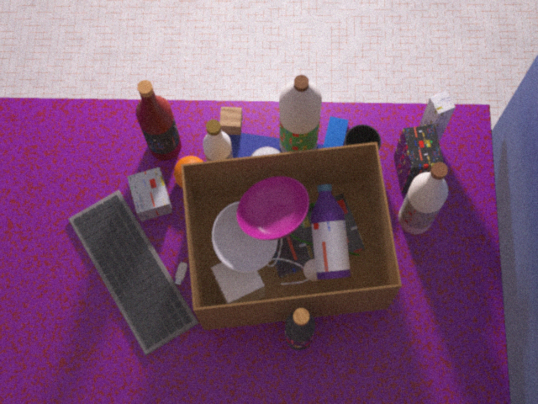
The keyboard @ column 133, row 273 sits 1.79 meters from the camera.
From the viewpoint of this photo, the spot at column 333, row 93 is 2.68 meters away.
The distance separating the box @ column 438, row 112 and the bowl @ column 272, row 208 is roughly 0.40 meters.
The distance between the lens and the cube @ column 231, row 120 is 1.86 meters.
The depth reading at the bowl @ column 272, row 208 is 1.68 meters.
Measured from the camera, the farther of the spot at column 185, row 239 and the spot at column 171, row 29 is the spot at column 171, row 29.
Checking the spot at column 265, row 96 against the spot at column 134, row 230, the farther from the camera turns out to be the spot at column 265, row 96.
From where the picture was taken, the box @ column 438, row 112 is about 1.69 meters away.
